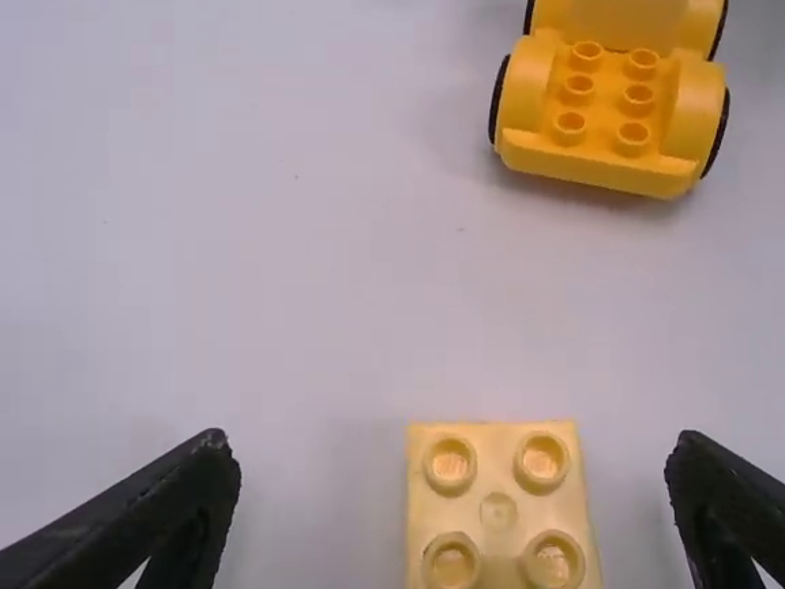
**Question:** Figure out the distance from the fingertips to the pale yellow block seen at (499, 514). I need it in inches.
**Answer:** 0.5

